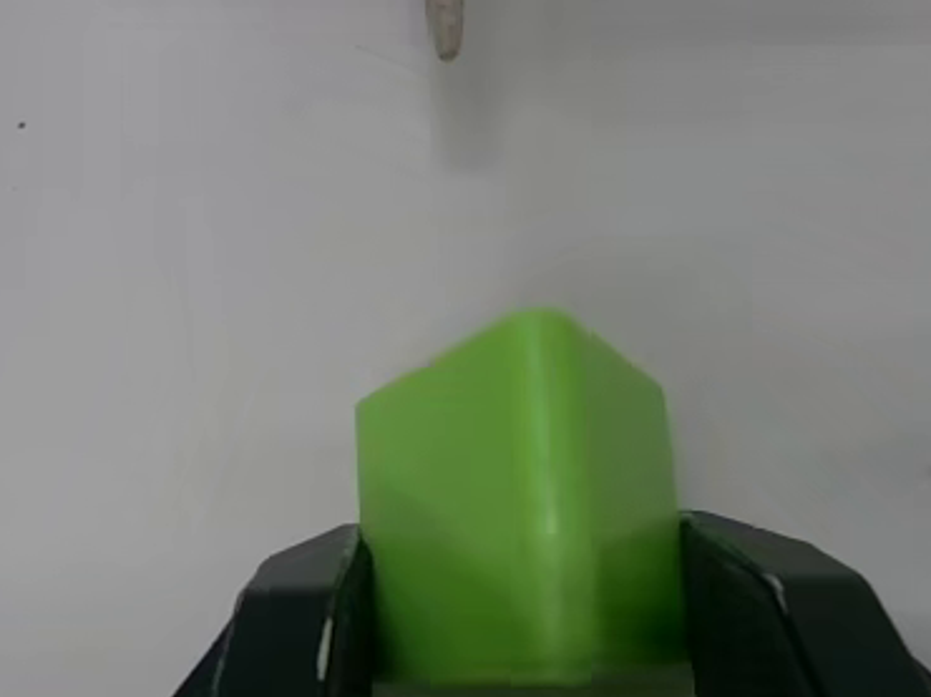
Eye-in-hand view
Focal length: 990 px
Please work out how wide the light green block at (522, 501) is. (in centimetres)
~3.0 cm.
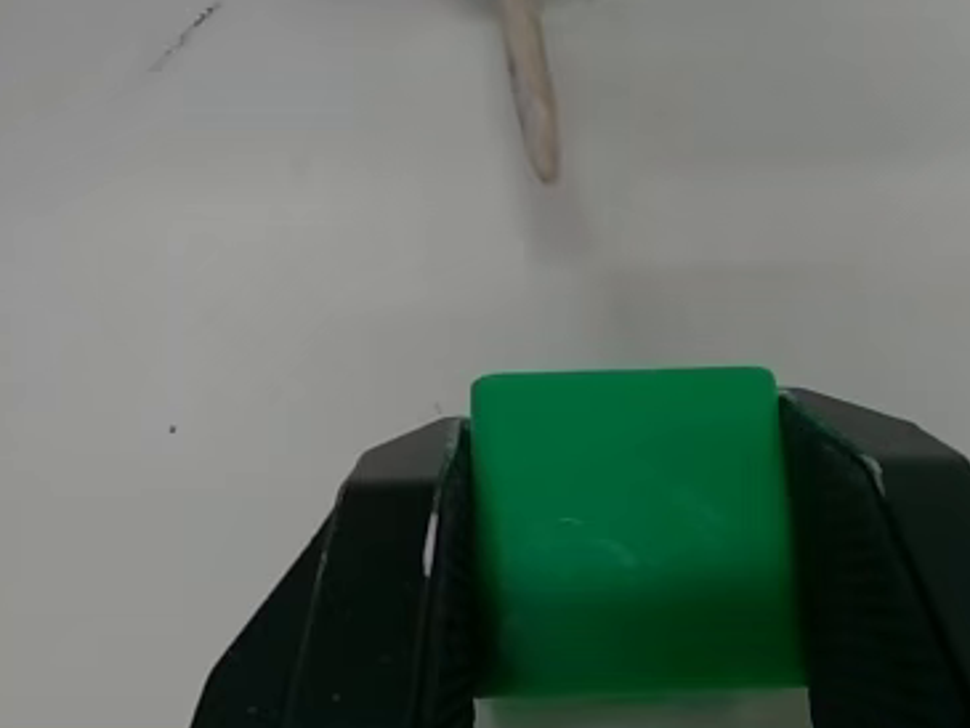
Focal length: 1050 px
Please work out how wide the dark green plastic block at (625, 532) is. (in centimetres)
~2.6 cm.
